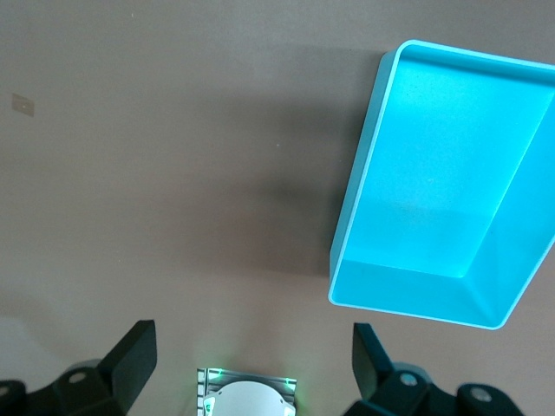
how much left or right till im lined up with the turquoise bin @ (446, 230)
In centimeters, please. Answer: right by 26.3 cm
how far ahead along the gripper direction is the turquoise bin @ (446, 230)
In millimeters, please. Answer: roughly 334 mm
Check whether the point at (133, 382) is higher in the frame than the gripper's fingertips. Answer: no
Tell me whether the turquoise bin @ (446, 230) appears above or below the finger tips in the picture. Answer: above
